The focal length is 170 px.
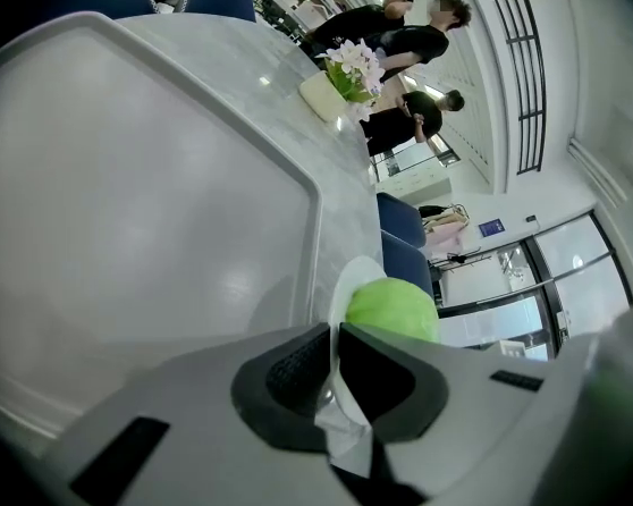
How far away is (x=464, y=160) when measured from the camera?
115.84 inches

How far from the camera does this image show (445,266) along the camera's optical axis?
2582 millimetres

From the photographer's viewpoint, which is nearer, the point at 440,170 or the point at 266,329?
the point at 266,329

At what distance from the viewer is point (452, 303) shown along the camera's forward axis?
247.5 cm

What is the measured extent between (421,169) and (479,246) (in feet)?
7.15

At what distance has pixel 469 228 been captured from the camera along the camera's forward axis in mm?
2499

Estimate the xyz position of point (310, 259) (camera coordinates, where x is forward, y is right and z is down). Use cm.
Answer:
(17.0, -0.6, 0.6)

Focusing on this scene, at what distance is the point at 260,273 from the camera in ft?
0.47

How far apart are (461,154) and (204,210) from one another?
5269 millimetres

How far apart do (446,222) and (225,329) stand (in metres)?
3.32

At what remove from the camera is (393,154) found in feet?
13.65

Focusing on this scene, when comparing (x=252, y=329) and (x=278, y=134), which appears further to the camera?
(x=278, y=134)

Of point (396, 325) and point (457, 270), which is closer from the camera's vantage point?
point (396, 325)

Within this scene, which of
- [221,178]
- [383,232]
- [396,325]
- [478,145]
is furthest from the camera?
[478,145]

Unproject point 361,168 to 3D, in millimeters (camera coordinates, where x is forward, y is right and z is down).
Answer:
(496, 140, -270)

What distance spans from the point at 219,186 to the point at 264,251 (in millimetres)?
68

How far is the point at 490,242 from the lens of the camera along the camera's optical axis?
2.16 m

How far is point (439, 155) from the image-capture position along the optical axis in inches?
137.98

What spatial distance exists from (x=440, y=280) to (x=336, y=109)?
11.238 feet

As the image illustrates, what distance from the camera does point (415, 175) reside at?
3352 millimetres

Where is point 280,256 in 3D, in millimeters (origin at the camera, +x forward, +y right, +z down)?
(165, -35, 4)

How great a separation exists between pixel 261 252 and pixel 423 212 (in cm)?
351.5

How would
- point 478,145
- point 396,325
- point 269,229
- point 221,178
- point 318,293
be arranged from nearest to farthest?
point 396,325 < point 221,178 < point 269,229 < point 318,293 < point 478,145
